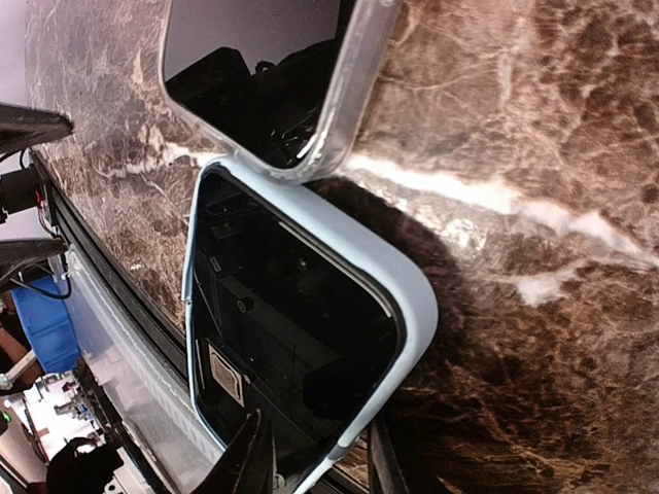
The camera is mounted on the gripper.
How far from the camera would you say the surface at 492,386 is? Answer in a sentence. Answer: From the viewpoint of this photo, the surface at 492,386 is 2.7 inches away.
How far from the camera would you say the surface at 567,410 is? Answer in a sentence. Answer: From the viewpoint of this photo, the surface at 567,410 is 2.2 inches away.
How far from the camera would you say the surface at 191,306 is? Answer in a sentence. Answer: From the viewpoint of this photo, the surface at 191,306 is 4.8 inches away.
